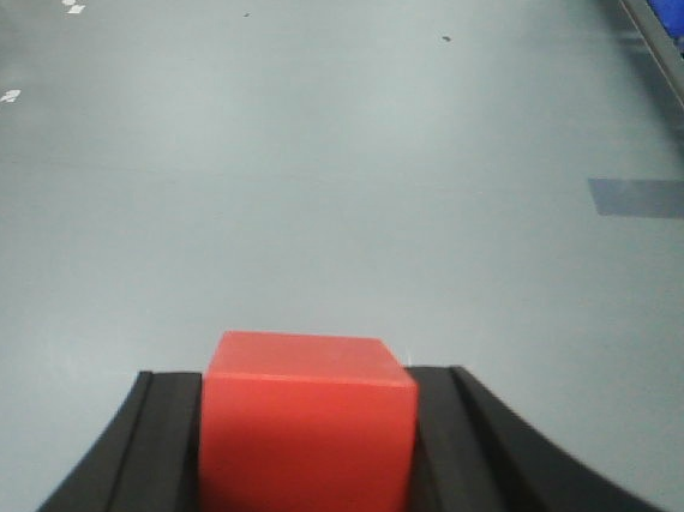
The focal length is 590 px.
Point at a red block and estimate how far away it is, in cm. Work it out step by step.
Pixel: (309, 415)
Endpoints: (200, 442), (412, 453)
Span in pixels = √((412 − 200)² + (453 − 442)²) = 212 px
Real span ≈ 3.4 cm
Depth = focal length × real span ÷ span in pixels = 590 × 3.4 ÷ 212 = 9.5 cm
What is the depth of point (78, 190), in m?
1.62
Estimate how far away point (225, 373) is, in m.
0.09
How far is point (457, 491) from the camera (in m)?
0.08
